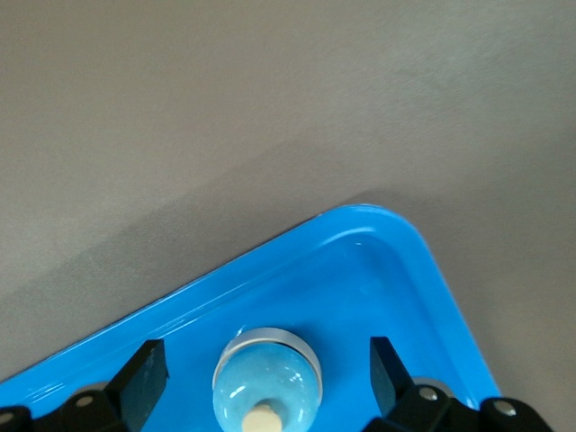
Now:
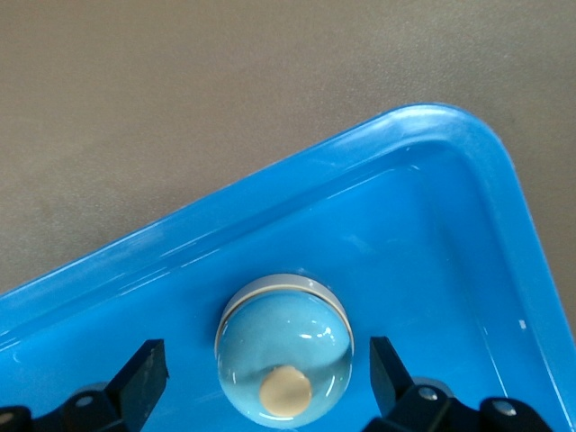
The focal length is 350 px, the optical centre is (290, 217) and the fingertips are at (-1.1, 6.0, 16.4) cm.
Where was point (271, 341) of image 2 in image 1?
[254, 384]
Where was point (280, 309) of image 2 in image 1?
[261, 358]
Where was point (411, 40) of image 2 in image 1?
[351, 142]
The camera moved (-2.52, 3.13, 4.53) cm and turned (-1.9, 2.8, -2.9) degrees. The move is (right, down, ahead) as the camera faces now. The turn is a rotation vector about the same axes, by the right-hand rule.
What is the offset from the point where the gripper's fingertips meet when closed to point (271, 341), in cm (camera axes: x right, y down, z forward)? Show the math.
Same point in image 1: (254, 384)
Lens distortion: small
Corrected for the turn = (254, 384) rotated by (1.9, -2.8, 2.9) degrees = (229, 369)
Shift in x = 229 - 271 = -42 px
Pixels from centre = 229 - 290 = -61 px
Depth = (focal length · move right - pixels from centre · move ahead) / shift = (350 · (-2.52) - (-61) · 4.53) / (-42) = (-882 - (-276.33)) / (-42) = -605.67 / (-42) = 14.4 cm
Right of the camera = (x - centre x) · depth / focal length = (271 - 290) · 14.4 / 350 = -0.8 cm
Down from the camera = (y - centre y) · depth / focal length = (341 - 217) · 14.4 / 350 = 5.1 cm
Offset = (right, down, depth) - fingertips = (-0.8, 5.1, 14.4) - (-1.1, 6.0, 16.4) = (0.3, -0.9, -2.0) cm
Would closing now pinch that exact spot? maybe
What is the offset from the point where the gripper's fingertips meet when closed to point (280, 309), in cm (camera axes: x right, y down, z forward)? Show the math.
Same point in image 1: (261, 358)
Lens distortion: small
Corrected for the turn = (261, 358) rotated by (1.9, -2.8, 2.9) degrees = (237, 343)
Shift in x = 237 - 280 = -43 px
Pixels from centre = 237 - 290 = -53 px
Depth = (focal length · move right - pixels from centre · move ahead) / shift = (350 · (-2.52) - (-53) · 4.53) / (-43) = (-882 - (-240.09)) / (-43) = -641.91 / (-43) = 14.9 cm
Right of the camera = (x - centre x) · depth / focal length = (280 - 290) · 14.9 / 350 = -0.4 cm
Down from the camera = (y - centre y) · depth / focal length = (309 - 217) · 14.9 / 350 = 3.9 cm
Offset = (right, down, depth) - fingertips = (-0.4, 3.9, 14.9) - (-1.1, 6.0, 16.4) = (0.7, -2.1, -1.5) cm
Would closing now pinch that exact spot? no
